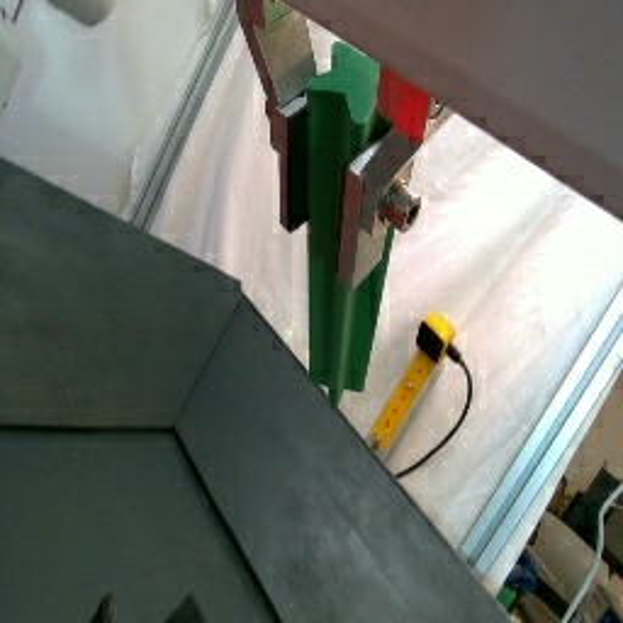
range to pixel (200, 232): 92.2cm
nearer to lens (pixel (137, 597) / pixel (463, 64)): pixel (463, 64)
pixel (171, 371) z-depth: 55.6cm
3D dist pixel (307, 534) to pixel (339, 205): 42.1cm
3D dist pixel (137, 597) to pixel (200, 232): 67.6cm
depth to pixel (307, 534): 47.6cm
